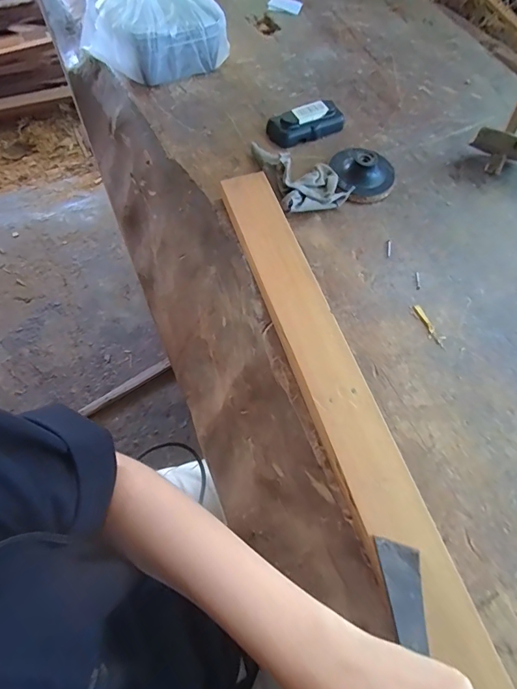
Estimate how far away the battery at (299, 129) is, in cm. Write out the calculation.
Edges: (268, 137), (341, 111)
Physical span ≈ 10.7 cm
Span in pixels = √((341 - 268)² + (137 - 111)²) = 77 px
Focal length ≈ 410 px
Distance = focal length · physical span / span in pixels = 410 · 10.7 / 77 = 57.0 cm
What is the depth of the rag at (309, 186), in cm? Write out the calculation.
Edges: (252, 157), (353, 188)
Physical span ≈ 13.4 cm
Span in pixels = √((353 - 252)² + (188 - 157)²) = 106 px
Distance = focal length · physical span / span in pixels = 410 · 13.4 / 106 = 51.8 cm
